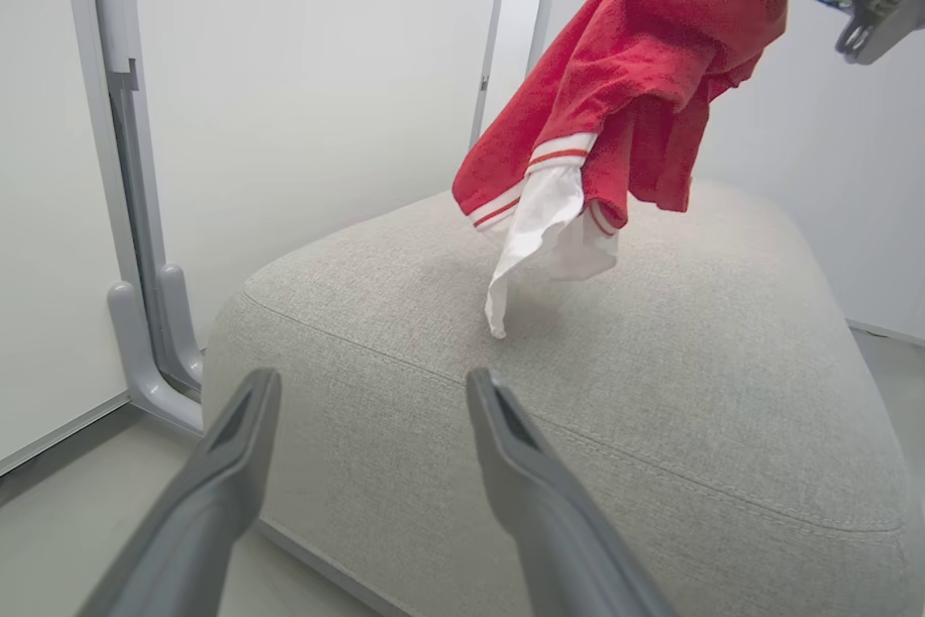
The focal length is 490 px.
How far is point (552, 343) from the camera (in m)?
0.353
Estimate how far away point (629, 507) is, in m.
0.287
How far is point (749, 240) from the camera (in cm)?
58.9
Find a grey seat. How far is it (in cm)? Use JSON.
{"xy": [678, 362], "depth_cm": 33.8}
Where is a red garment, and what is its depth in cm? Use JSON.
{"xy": [646, 57], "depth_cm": 24.6}
